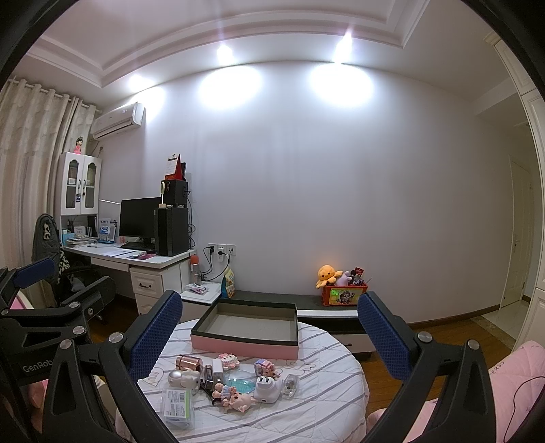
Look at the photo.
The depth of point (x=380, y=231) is 1.49 m.
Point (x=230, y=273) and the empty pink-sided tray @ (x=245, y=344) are 1.16 m apart.
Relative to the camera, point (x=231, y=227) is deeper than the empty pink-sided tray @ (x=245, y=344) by 1.20 m.
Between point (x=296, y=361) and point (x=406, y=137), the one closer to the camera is point (x=296, y=361).
